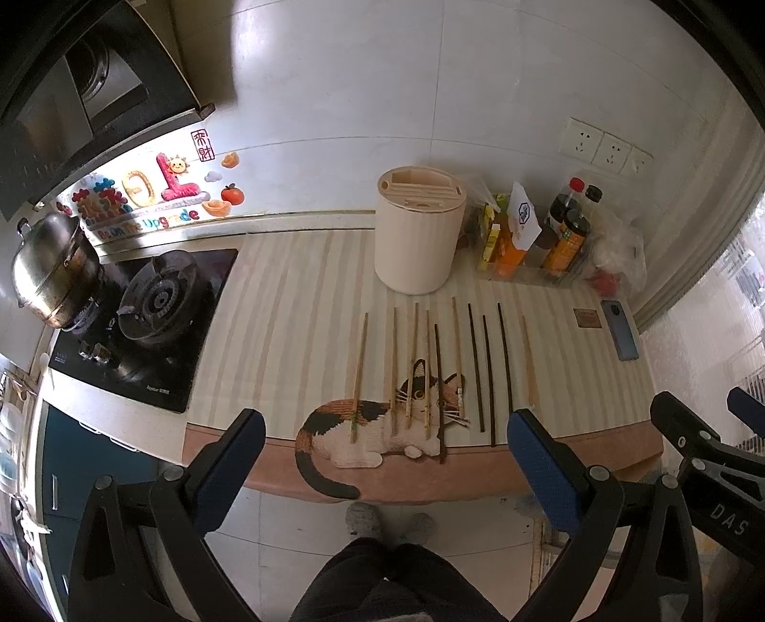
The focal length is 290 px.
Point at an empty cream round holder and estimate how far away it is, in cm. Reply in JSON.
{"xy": [419, 237], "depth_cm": 42.7}
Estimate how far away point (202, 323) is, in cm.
51.3
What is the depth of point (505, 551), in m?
0.872
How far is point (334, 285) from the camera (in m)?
0.566
